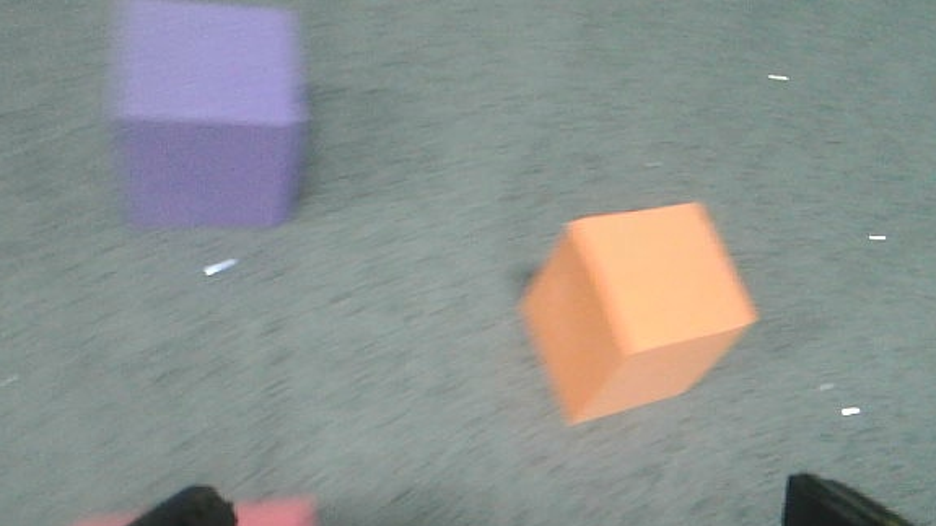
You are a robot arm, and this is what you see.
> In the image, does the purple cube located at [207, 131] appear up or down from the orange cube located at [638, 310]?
up
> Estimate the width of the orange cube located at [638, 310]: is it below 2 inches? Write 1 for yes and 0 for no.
0
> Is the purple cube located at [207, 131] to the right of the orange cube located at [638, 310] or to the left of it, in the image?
left
